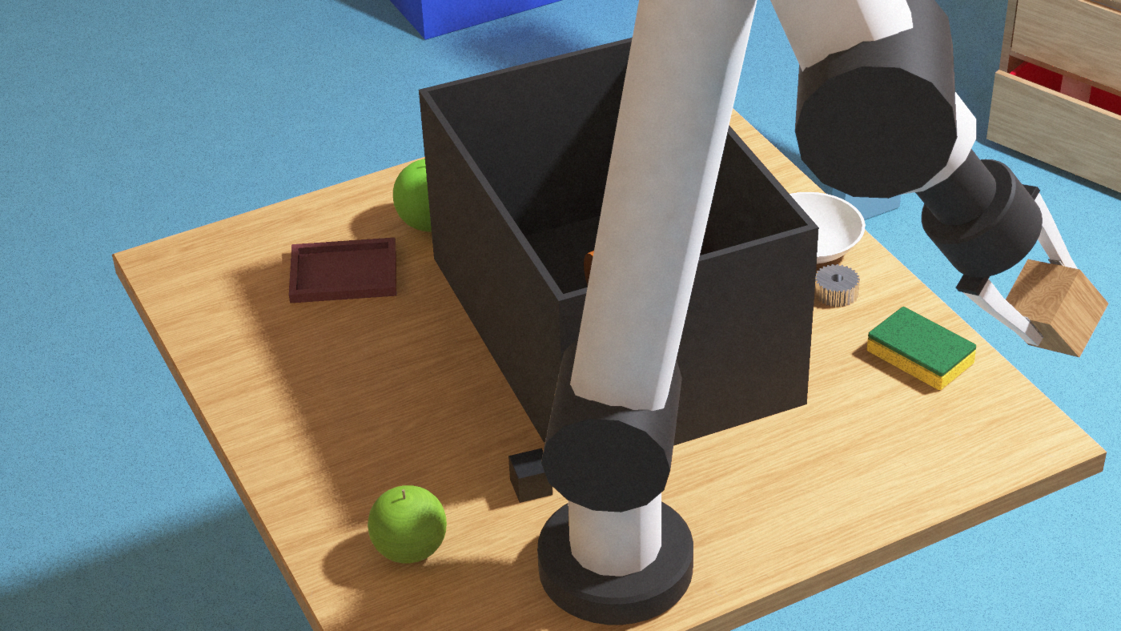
The gear at (837,285) lies at roughly 6.6 ft from the camera.
Measured from the camera, the closer of the spot at pixel (415,150) and the sponge at (921,347) is the sponge at (921,347).
Comparing the spot at pixel (597,620) and the block at (1058,305), the smaller distance from the camera belongs to the block at (1058,305).
The distance between the lens and the spot at pixel (294,302) is 6.8 ft.
In the real scene, the sponge at (921,347) and the block at (1058,305) are separated by 1.6 ft, point to point.
Seen from the camera, the spot at pixel (897,151) lies at a depth of 4.2 ft.
From the camera's viewpoint, the farther of the spot at pixel (265,193) and the spot at pixel (91,10) is the spot at pixel (91,10).
